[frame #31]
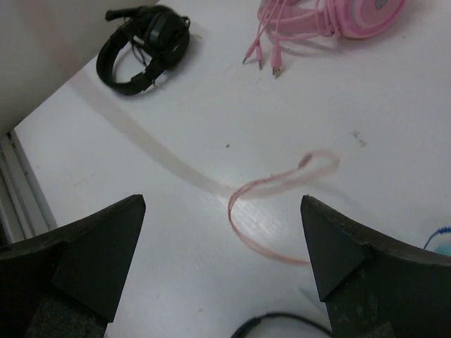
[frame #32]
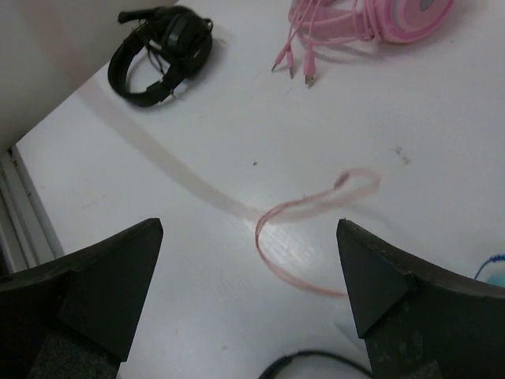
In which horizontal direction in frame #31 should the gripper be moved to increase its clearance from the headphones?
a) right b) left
a)

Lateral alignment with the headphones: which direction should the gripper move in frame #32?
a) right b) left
b)

